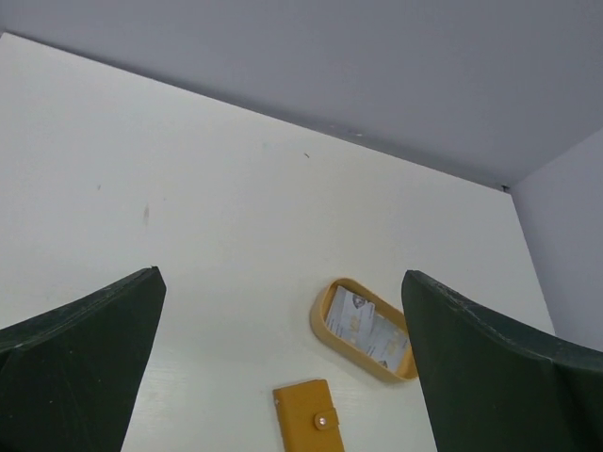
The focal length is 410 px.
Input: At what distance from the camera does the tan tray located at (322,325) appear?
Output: 586 millimetres.
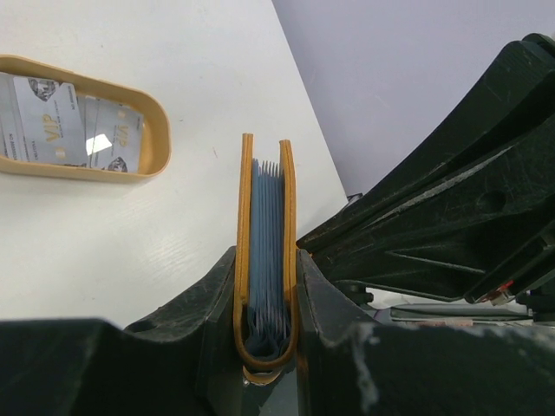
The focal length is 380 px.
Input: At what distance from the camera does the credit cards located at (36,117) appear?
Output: 368 millimetres.
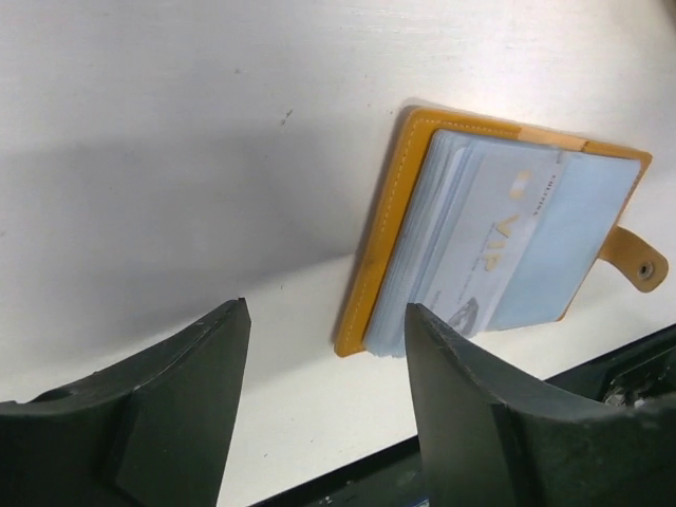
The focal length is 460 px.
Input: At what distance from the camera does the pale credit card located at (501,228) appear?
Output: 187 millimetres.
